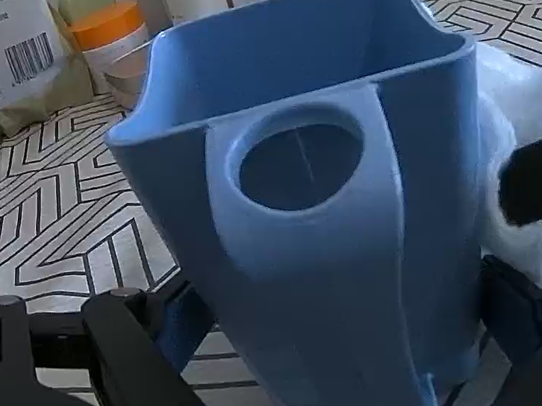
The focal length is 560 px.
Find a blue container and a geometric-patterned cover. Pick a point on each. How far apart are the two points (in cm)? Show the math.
Blue container: pixel (299, 143), depth ~ 8.8 cm
Geometric-patterned cover: pixel (50, 225), depth ~ 24.4 cm
Difference in the image plane ~ 14.2 cm
Depth difference = 24.4 - 8.8 = 15.6 cm
Straight-line distance = sqrt(difference in the image plane**2 + depth difference**2) = sqrt(14.2**2 + 15.6**2) = 21.1 cm
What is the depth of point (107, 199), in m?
0.254
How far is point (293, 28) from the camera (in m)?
0.139
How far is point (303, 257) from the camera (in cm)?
7.1
